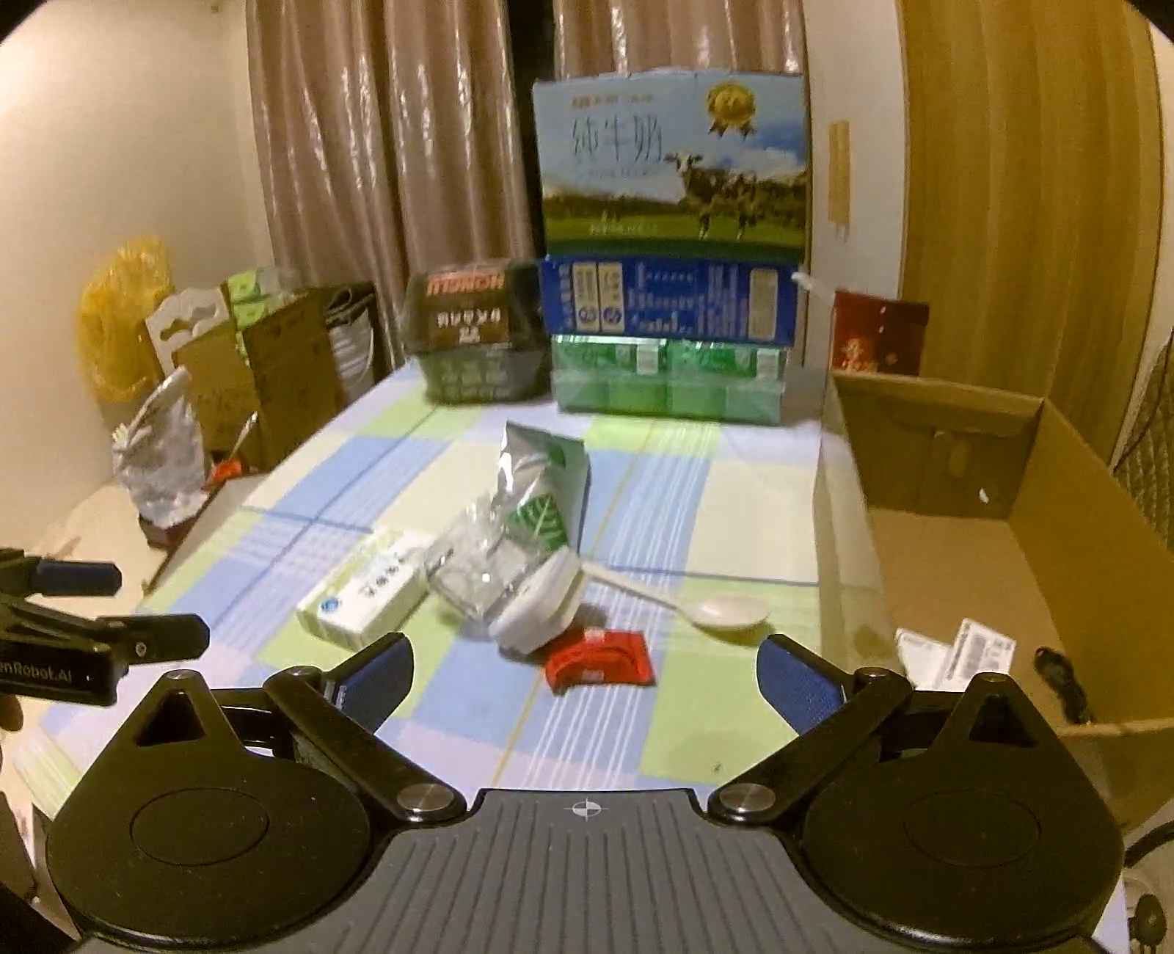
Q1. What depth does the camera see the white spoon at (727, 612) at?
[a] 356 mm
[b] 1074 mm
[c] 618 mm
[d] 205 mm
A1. a

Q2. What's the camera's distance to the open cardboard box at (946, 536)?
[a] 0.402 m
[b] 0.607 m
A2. a

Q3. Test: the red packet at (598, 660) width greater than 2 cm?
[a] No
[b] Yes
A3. b

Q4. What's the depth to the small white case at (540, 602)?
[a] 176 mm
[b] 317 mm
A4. b

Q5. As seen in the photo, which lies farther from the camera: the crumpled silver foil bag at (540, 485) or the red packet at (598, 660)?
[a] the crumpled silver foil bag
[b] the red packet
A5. a

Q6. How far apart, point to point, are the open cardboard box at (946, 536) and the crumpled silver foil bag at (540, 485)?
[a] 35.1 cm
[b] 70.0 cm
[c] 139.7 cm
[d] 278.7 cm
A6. a

